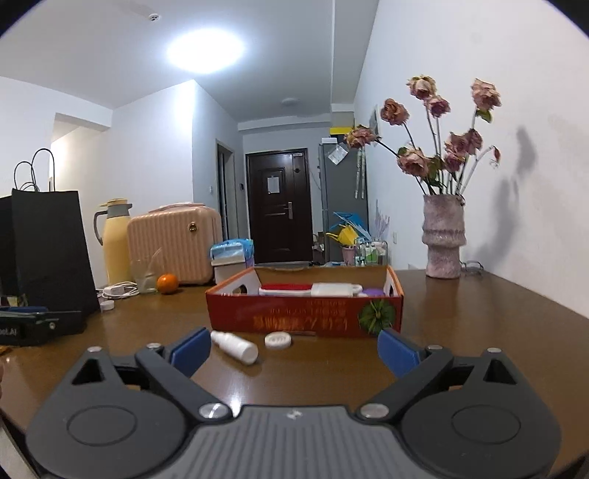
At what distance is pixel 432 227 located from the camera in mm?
688

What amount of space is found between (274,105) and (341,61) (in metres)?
1.816

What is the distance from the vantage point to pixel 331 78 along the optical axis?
2.950 m

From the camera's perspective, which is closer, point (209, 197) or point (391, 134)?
point (391, 134)

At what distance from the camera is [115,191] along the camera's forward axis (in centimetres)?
289.3

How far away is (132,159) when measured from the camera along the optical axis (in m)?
2.815

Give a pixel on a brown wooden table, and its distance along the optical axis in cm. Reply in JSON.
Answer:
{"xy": [460, 332], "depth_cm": 38.1}

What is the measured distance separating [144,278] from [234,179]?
13.210ft

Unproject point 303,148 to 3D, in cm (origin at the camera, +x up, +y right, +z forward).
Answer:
(219.0, 15.1, 478.5)

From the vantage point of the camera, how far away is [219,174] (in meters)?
3.906

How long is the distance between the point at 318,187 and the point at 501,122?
450.0cm

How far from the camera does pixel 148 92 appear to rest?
103.50 inches

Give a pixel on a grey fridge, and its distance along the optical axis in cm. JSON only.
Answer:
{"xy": [342, 199], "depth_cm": 320.6}

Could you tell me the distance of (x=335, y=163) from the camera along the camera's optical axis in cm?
312.5

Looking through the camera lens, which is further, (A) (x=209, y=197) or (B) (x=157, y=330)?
(A) (x=209, y=197)

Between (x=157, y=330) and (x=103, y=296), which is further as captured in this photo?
(x=103, y=296)

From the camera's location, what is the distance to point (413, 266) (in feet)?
5.304

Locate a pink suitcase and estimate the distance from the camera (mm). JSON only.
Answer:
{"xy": [177, 245], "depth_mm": 760}

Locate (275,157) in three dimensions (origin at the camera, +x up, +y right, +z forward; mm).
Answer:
(2053, -374, 4873)

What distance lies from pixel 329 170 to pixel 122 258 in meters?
2.802
